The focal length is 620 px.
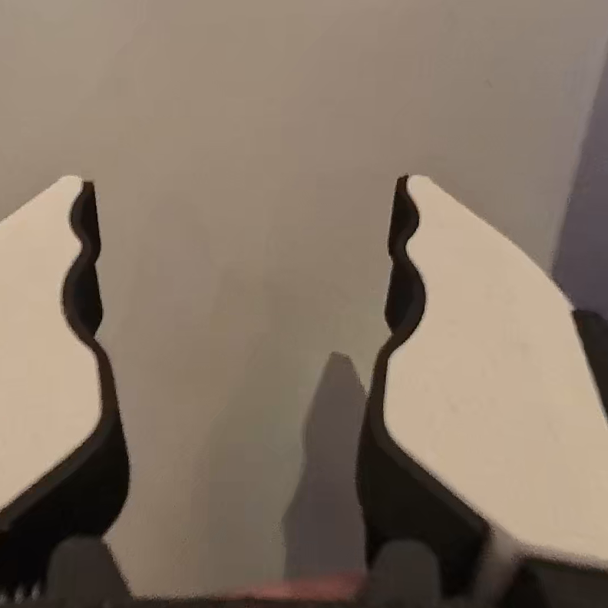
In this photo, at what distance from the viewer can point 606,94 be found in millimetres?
229

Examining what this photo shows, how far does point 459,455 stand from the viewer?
2.91 inches

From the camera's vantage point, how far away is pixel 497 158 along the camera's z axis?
218mm

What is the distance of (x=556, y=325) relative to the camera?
91 mm

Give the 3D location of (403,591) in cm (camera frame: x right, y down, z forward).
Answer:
(0.9, 2.5, 6.1)

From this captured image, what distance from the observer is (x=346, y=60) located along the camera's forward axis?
241 mm

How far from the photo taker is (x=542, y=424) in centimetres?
7.8

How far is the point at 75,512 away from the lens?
0.234 ft

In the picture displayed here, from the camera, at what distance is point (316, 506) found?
6.67 inches

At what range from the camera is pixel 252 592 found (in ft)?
0.528
